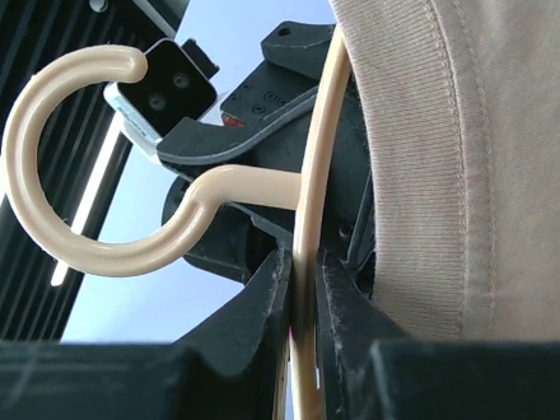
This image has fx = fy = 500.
I want to know how far the spot at (57, 284) is from the camera.
Answer: 127.1 inches.
If I'm looking through this camera, how far away is the spot at (350, 339)?
Answer: 3.2 inches.
which of the spot at (402, 33) and the spot at (267, 313) does the camera see from farther away
Answer: The spot at (402, 33).
what's the gap in depth from the spot at (377, 73) to the spot at (126, 312)
Answer: 31.3 inches.
What's the range from the camera to the spot at (427, 298)?
Answer: 4.9 inches.
